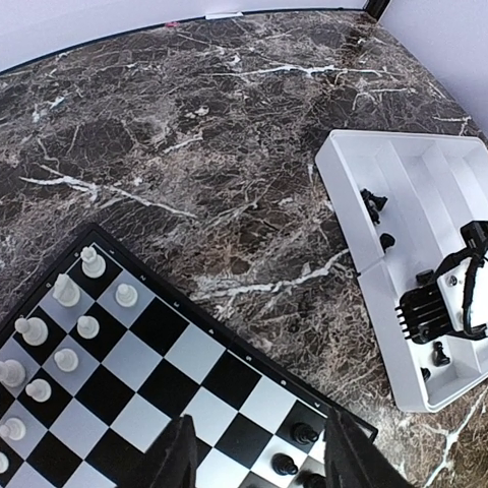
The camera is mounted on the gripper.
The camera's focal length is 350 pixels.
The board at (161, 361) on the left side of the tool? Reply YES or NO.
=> YES
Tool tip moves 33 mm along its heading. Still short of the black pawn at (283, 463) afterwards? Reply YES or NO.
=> YES
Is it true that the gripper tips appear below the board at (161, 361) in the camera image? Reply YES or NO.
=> YES.
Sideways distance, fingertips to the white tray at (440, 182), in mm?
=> 224 mm to the right, more or less.
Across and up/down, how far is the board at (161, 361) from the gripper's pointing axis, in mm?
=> Aligning the claw with the board at (161, 361) in the gripper's own frame takes 66 mm to the left and 79 mm down.
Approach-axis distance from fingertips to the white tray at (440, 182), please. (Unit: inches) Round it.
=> 12 in or so.
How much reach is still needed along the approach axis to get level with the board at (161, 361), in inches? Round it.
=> 4 in.
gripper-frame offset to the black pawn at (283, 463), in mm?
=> In the end effector's own frame, reaching the black pawn at (283, 463) takes a move of 19 mm to the right, 141 mm down and 71 mm forward.
